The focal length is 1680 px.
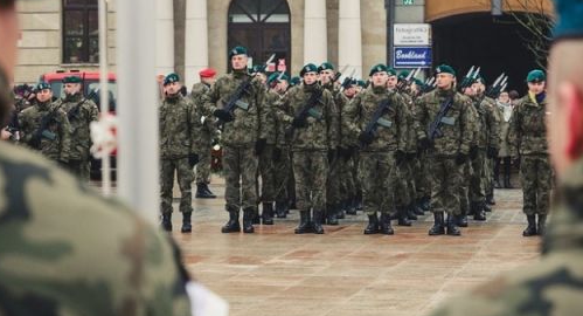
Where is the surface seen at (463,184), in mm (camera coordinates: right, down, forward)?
(1933, 296, 18834)

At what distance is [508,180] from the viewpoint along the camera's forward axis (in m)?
29.0

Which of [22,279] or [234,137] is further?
[234,137]

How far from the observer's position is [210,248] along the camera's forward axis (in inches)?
645

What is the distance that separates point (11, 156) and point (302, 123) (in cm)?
1709

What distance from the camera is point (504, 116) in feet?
95.3

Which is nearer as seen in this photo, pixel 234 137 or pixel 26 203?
pixel 26 203

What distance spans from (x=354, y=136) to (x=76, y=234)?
17.1 metres

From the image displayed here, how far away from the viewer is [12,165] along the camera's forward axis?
2.05m

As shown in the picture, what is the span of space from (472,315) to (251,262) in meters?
12.9

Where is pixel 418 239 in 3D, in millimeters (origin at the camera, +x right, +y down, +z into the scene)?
(1354, 863, 17807)

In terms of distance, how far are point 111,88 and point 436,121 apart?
34.0 ft

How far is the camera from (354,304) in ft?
37.7

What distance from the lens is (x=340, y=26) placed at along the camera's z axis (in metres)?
34.0

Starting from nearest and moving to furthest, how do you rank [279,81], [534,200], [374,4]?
[534,200] → [279,81] → [374,4]

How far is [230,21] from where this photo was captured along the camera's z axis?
34.7 metres

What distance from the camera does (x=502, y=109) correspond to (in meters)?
29.6

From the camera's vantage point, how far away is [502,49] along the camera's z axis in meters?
39.1

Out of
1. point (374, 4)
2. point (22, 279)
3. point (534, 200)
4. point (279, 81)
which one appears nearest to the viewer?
point (22, 279)

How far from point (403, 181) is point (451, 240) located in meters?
2.38

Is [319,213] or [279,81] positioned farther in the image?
[279,81]

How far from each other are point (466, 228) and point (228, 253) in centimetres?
433

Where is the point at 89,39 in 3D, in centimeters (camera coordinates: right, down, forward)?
(-422, -248, 3502)
